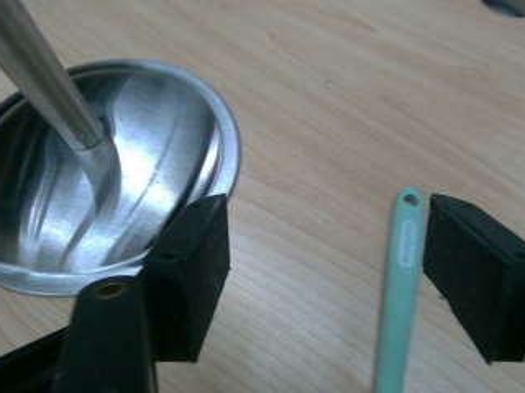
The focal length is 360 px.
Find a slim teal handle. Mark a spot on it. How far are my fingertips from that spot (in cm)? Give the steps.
Where the fingertips would meet: pixel (326, 217), depth: about 11.2 cm
Slim teal handle: pixel (406, 271), depth: about 16.3 cm
Forward = object depth - fingertip depth = 16.3 - 11.2 = 5.1 cm
Right of the fingertips: about 4.1 cm
Down from the fingertips: about 2.8 cm
Straight-line distance = sqrt(forward^2 + right^2 + down^2) = sqrt(5.1^2 + 4.1^2 + 2.8^2) = 7.1 cm
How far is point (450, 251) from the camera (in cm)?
8.8
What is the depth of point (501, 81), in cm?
23.3
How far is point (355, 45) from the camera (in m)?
0.243
